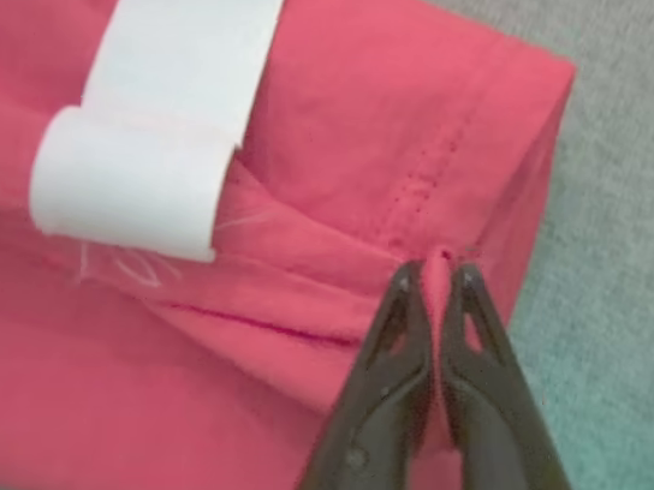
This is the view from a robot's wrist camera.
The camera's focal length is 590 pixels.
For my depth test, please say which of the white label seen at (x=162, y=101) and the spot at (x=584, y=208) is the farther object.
I think the spot at (x=584, y=208).
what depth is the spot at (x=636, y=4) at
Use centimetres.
Roughly 15.0 cm from the viewpoint.
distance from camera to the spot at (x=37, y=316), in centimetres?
About 11.7 cm.
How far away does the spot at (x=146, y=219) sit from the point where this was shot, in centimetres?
It's 9.7 cm away.
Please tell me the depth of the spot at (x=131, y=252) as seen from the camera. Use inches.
I'd say 4.2 in.
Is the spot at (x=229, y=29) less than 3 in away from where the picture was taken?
no
